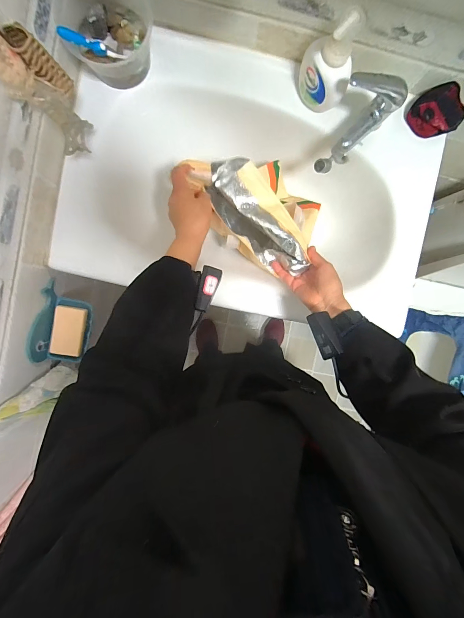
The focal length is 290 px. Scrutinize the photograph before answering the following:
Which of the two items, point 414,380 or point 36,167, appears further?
point 36,167

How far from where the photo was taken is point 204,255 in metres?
0.633

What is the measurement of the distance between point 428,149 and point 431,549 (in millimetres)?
683

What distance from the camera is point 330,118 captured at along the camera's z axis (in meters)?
0.567

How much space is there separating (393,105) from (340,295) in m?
0.327

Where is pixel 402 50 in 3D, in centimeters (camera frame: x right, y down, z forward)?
(28.5, -43.4, 48.3)

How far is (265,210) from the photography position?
1.714ft

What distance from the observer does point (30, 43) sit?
1.073ft

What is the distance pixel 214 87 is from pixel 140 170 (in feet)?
0.734

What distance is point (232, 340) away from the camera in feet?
4.571

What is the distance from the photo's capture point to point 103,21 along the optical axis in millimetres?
491

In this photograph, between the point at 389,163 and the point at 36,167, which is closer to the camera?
the point at 36,167

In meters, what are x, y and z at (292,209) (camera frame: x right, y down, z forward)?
(0.125, -0.206, 0.593)

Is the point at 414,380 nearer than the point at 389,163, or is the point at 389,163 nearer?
the point at 414,380

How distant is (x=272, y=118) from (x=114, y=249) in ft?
1.432

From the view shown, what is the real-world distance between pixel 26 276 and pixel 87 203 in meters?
0.175

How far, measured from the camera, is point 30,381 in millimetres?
558

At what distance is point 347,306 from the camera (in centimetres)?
46.4

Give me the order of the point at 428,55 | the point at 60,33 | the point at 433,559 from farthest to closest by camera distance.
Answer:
the point at 428,55, the point at 60,33, the point at 433,559

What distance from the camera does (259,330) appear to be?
55.17 inches

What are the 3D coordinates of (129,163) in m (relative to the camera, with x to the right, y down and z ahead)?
(-0.207, -0.294, 0.581)

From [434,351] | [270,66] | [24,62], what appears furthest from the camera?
[434,351]

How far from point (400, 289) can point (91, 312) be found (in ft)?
2.109
